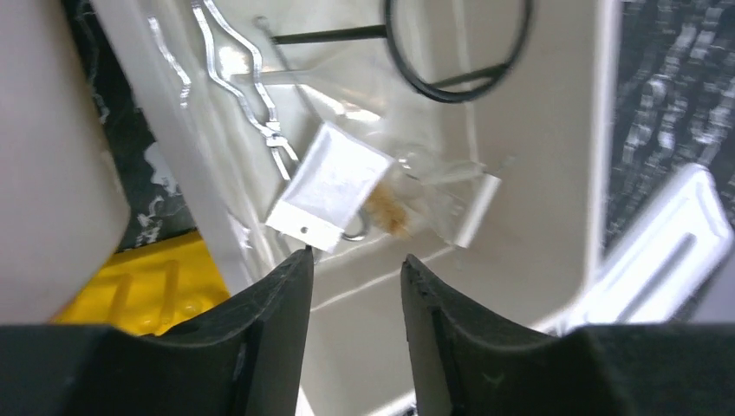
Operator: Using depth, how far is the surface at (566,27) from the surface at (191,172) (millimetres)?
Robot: 197 mm.
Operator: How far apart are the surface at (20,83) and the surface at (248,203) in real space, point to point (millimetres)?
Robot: 190 mm.
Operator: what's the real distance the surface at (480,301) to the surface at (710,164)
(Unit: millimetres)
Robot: 472 mm.
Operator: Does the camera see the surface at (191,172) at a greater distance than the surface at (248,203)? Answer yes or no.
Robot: No.
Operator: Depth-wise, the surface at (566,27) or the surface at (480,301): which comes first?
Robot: The surface at (566,27).
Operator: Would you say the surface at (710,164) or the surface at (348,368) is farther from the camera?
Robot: The surface at (710,164).
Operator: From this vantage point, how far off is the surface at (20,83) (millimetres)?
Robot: 102 mm.
